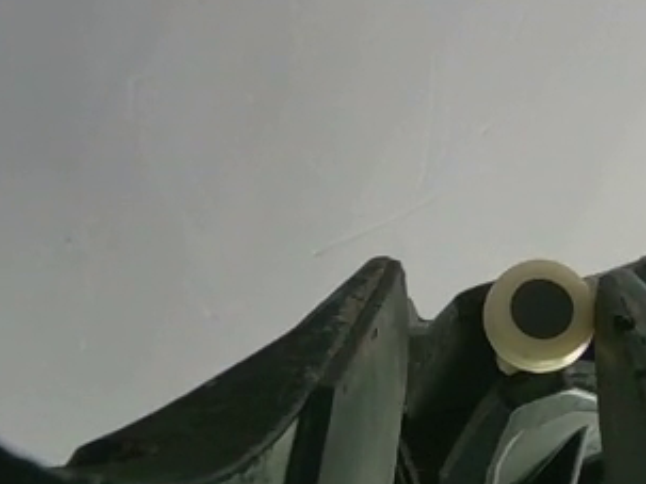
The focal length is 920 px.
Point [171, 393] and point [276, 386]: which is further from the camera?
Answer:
Point [171, 393] is more distant.
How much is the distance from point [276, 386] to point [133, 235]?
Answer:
Around 66.7 cm.
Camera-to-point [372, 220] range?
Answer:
That's 74.7 cm.
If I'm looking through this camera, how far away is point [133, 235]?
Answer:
About 74.6 cm.
